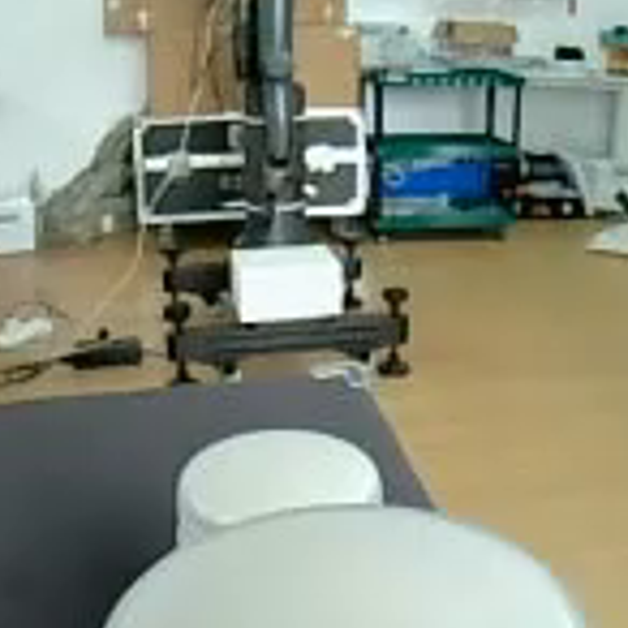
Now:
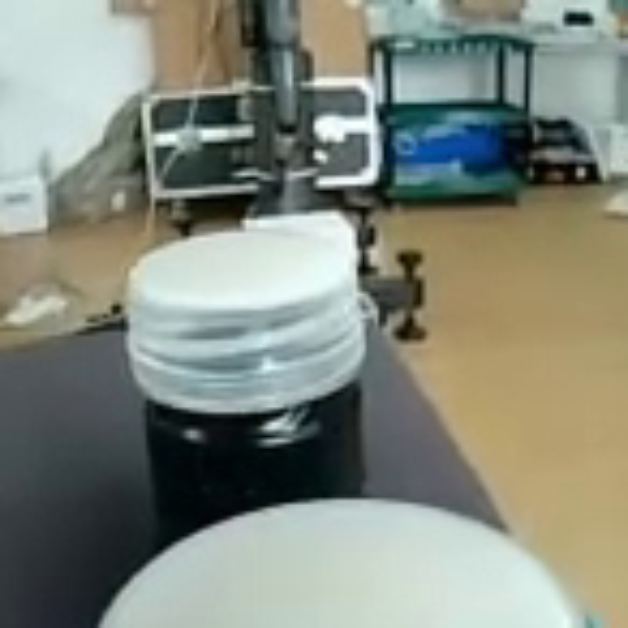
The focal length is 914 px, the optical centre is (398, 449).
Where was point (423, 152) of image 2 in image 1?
[411, 184]
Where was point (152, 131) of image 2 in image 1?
[143, 156]
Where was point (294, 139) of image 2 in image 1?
[284, 173]
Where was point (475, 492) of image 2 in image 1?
hidden
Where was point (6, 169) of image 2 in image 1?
out of view
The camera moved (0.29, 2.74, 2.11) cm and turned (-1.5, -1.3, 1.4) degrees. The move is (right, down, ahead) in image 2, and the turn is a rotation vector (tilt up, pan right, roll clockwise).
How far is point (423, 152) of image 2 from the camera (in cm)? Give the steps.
Same point in image 1: (411, 184)
Lens distortion: too large to triangulate
Depth by eye ≈ 383.4 cm
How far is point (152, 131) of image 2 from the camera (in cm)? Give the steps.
Same point in image 1: (143, 156)
Lens distortion: too large to triangulate
Depth by eye ≈ 332.2 cm
